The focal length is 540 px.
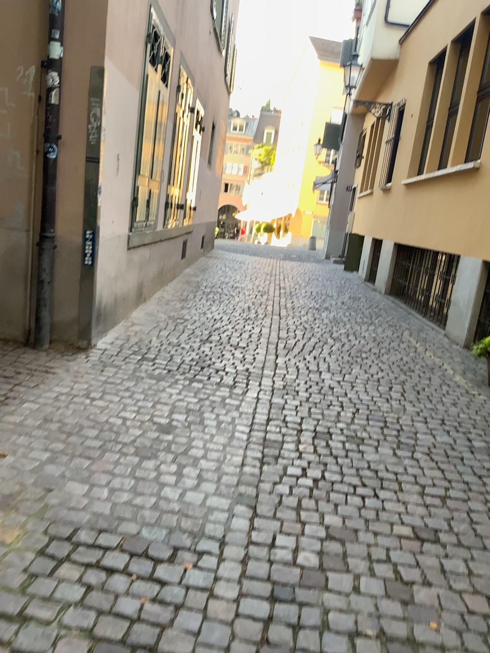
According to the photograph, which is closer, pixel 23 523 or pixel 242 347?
pixel 23 523

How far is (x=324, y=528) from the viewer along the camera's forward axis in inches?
89.4

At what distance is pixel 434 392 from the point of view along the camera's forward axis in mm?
4285

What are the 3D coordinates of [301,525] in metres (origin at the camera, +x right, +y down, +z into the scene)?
(0.24, 0.86, 2.28)

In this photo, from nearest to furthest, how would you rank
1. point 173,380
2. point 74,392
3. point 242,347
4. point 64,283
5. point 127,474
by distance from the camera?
point 127,474, point 74,392, point 173,380, point 64,283, point 242,347

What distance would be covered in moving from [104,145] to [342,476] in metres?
2.95

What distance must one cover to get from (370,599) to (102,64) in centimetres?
377

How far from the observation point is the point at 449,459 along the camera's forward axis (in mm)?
3066

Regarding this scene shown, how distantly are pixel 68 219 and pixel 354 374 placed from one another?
2569 mm

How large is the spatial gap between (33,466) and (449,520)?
1.87 m

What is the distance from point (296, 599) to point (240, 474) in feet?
2.81

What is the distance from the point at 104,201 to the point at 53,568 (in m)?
3.04

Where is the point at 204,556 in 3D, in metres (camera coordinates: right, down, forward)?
(-0.15, 0.88, 2.01)

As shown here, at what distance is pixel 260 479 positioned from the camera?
103 inches

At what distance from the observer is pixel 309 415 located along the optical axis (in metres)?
3.51

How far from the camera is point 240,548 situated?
2.09 metres

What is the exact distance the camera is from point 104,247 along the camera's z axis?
173 inches

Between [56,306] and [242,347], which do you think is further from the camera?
[242,347]

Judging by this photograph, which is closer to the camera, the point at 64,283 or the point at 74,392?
the point at 74,392

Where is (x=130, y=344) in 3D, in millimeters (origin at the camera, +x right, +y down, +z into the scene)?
(-948, 208, 4531)

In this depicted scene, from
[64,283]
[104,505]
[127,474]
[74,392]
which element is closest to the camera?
[104,505]

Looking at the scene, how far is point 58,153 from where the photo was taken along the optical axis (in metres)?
3.96

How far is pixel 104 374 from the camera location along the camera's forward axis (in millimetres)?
3734
